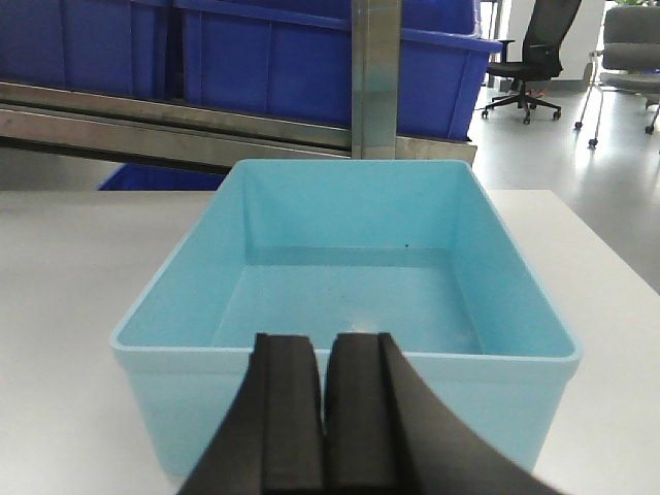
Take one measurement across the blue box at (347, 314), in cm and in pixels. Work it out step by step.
True size ≈ 24.1 cm
Opposite edges: (123, 320), (554, 310)
Size in the image = √((554 − 123)² + (320 − 310)²) = 431 px
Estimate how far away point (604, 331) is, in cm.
44.1
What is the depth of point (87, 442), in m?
0.336
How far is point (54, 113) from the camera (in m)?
0.730
